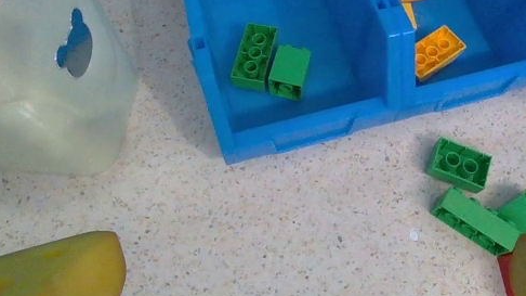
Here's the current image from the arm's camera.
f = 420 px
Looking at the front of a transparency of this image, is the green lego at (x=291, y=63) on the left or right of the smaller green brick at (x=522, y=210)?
left
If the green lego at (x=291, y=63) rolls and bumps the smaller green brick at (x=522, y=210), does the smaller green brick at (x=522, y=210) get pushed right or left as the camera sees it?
right
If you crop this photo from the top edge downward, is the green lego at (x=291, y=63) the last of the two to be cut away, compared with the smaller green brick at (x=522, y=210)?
no
